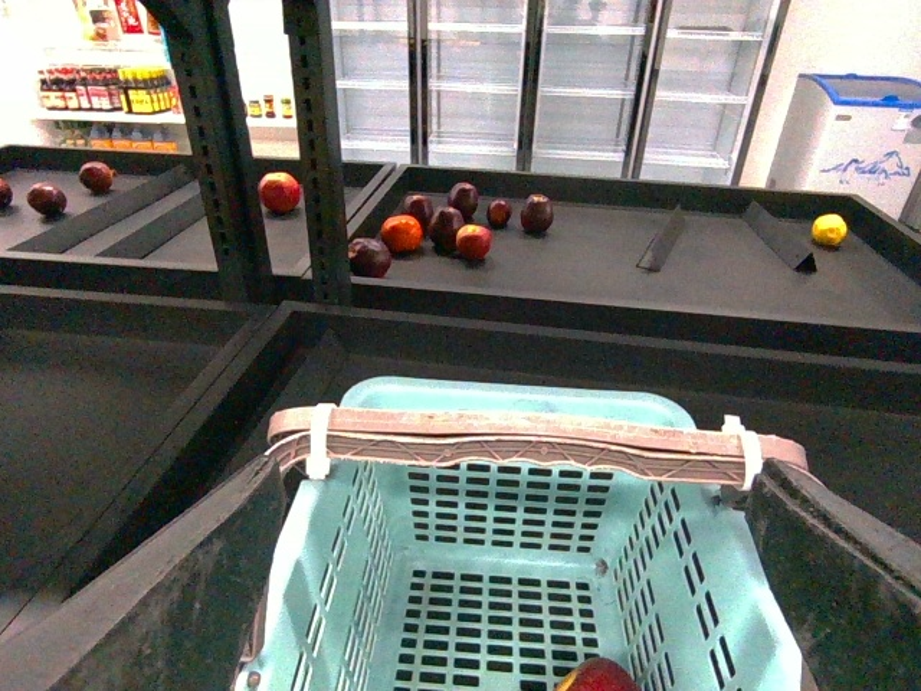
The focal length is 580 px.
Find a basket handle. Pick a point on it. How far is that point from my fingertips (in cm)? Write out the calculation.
Where the fingertips would meet: at (509, 473), depth ≈ 10.2 cm
Basket handle: at (311, 435), depth ≈ 27.8 cm
Ahead = object depth − fingertip depth = 27.8 − 10.2 = 17.6 cm
Right of the fingertips ≈ -8.1 cm
Down from the fingertips ≈ 1.9 cm
Straight-line distance = √(ahead² + right² + down²) = √(17.6² + (-8.1)² + 1.9²) = 19.5 cm
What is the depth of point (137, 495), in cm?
55.0
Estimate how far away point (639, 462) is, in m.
0.27
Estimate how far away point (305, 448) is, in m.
0.28
